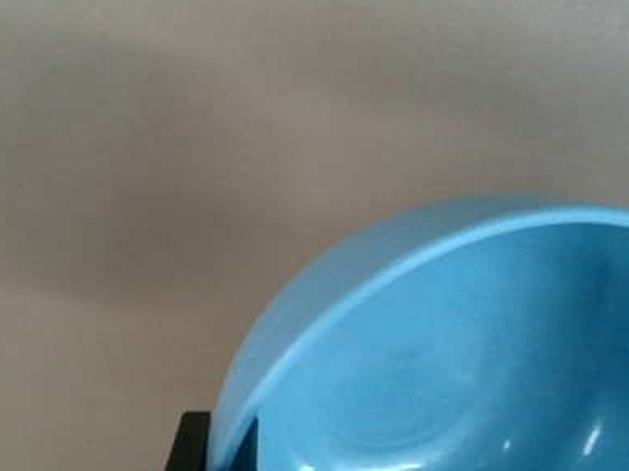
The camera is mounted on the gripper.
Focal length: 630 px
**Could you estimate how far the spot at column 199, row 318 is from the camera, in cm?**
That's 35.8 centimeters.

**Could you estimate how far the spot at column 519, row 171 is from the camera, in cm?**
That's 34.3 centimeters.

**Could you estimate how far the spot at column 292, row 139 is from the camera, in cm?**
That's 32.1 centimeters.

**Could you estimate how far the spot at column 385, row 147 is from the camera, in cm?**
That's 32.9 centimeters.

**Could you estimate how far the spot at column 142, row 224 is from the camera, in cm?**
That's 33.0 centimeters.

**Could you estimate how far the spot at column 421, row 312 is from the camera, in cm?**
That's 17.8 centimeters.

